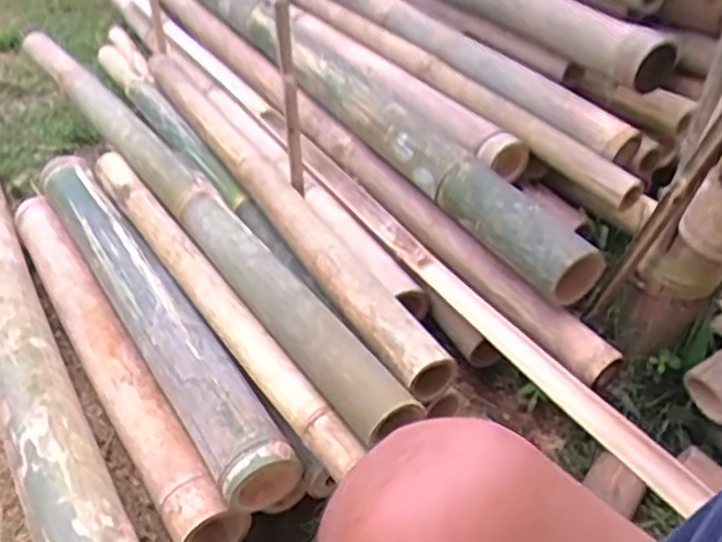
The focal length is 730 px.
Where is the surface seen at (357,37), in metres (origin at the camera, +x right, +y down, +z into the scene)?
(-0.006, -0.449, 1.413)

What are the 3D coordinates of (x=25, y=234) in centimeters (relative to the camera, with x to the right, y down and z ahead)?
(-48.2, -5.2, 105.4)

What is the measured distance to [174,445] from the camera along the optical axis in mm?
744

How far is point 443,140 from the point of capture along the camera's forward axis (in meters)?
1.052

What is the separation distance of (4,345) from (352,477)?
649 mm

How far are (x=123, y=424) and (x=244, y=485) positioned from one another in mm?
168

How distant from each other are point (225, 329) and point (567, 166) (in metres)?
0.557

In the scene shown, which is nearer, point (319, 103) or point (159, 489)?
point (159, 489)

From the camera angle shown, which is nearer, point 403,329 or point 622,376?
point 403,329

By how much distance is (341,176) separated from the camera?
1.161m

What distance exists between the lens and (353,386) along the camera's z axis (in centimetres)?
66.2

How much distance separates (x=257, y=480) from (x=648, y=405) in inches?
21.12

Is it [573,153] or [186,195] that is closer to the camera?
[186,195]

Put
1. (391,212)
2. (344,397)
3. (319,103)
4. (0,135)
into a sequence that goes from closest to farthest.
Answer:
(344,397) → (391,212) → (319,103) → (0,135)

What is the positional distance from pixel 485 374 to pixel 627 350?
0.196 meters

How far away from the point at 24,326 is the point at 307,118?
1.999 ft

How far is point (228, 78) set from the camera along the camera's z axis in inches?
56.57

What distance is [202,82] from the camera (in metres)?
1.468

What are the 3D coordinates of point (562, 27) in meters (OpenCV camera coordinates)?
(0.314, -0.381, 1.147)

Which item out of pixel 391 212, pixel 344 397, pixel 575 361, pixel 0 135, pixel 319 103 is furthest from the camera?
pixel 0 135

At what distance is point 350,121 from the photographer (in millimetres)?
1176

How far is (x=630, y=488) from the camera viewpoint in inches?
31.34

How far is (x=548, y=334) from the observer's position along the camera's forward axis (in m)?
0.890
